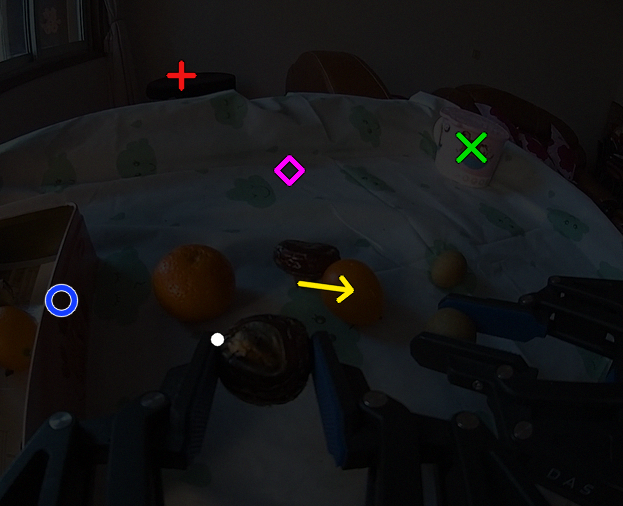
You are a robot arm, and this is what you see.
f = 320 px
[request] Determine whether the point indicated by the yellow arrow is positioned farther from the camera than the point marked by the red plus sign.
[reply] Nope.
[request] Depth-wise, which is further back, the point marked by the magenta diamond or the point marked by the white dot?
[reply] point marked by the magenta diamond
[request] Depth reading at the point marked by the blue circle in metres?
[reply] 0.115
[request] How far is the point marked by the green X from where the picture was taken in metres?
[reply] 0.343
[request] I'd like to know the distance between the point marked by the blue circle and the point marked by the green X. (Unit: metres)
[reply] 0.426
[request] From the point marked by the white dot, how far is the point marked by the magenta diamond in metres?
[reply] 0.251
